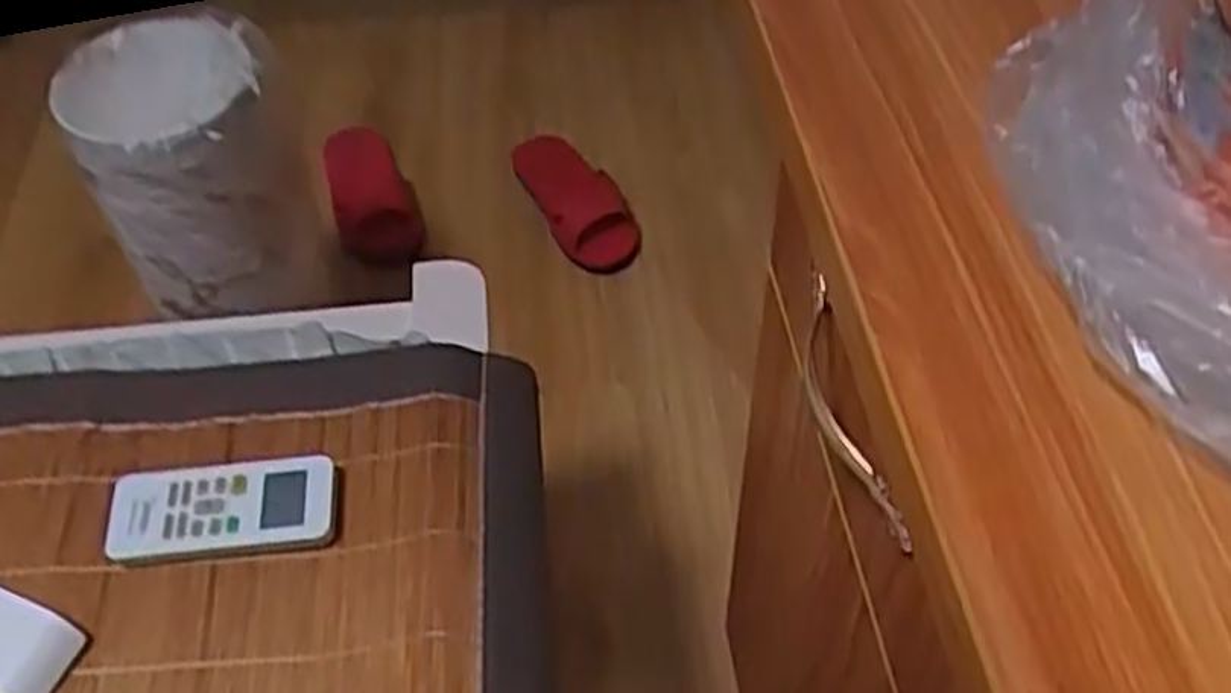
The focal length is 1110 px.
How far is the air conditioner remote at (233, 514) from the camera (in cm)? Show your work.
Edges: (108, 518), (336, 499)
Real size across the view ≈ 13.4 cm
Size in the image = sqrt((336 - 108)^2 + (518 - 499)^2) = 229 px
Depth = focal length * real size / size in the image = 1110 * 13.4 / 229 = 65.0 cm
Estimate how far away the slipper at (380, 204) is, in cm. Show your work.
Edges: (355, 126), (390, 265)
Real size across the view ≈ 17.2 cm
Size in the image = sqrt((390 - 355)^2 + (265 - 126)^2) = 143 px
Depth = focal length * real size / size in the image = 1110 * 17.2 / 143 = 133.5 cm
